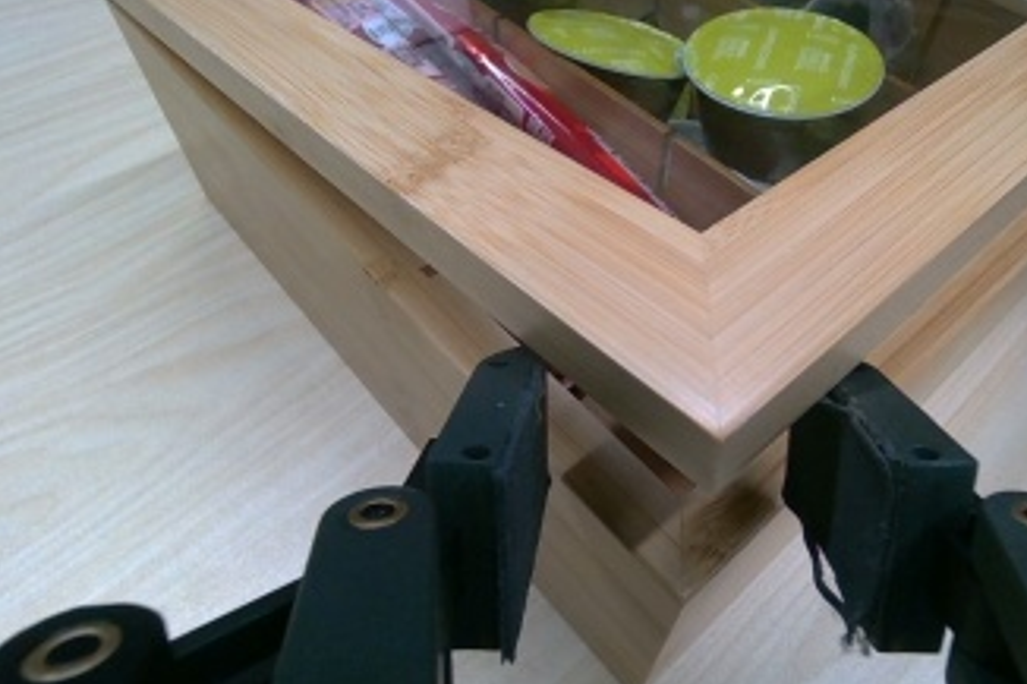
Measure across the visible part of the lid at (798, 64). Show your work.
Physical size ≈ 5.3 cm
Endpoints: (685, 64), (883, 64)
Size in pixels = 883 - 685 = 198 px
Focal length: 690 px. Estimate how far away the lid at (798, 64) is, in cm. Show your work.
Distance = focal length × physical size / size in pixels = 690 × 5.3 / 198 = 18.5 cm
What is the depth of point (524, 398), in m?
0.083
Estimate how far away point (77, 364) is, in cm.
20.7
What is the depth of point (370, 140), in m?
0.107
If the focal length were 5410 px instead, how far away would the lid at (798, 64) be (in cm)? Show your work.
Distance = focal length × physical size / size in pixels = 5410 × 5.3 / 198 = 144.8 cm
